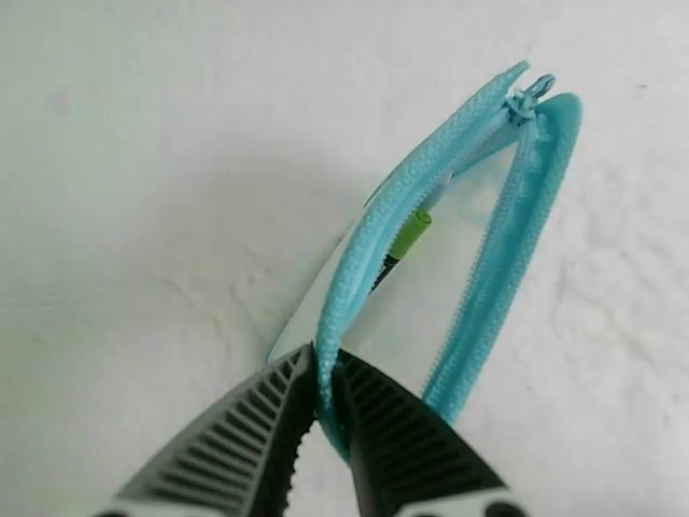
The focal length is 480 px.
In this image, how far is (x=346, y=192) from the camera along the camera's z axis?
332 mm

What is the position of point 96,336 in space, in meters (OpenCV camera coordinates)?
(-0.163, 0.050, 0.320)

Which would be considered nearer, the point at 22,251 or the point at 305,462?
the point at 305,462

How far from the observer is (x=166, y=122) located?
35.5 cm

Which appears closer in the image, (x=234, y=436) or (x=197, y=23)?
(x=234, y=436)

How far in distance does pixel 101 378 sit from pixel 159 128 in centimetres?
17.7

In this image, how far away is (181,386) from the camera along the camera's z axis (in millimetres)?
308

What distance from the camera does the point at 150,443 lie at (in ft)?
0.99

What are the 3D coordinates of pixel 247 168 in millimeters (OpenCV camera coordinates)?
(-69, -65, 341)

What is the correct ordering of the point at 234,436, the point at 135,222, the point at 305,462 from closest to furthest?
the point at 234,436
the point at 305,462
the point at 135,222

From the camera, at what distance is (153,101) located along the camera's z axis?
359mm

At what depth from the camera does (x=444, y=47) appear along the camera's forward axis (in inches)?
13.89

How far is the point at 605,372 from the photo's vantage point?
0.958 ft

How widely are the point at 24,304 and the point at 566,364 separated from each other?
0.35m

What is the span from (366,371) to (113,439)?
24.7cm

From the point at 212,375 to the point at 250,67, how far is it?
22.2cm

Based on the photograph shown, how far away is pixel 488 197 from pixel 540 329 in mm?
91

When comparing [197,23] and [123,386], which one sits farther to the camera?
[197,23]

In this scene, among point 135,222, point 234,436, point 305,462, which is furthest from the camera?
point 135,222

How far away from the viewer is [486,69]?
34.7 centimetres

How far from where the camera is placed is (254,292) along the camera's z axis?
12.59 inches

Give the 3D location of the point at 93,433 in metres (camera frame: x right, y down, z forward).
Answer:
(-0.157, 0.108, 0.305)

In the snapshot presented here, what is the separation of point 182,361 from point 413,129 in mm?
219
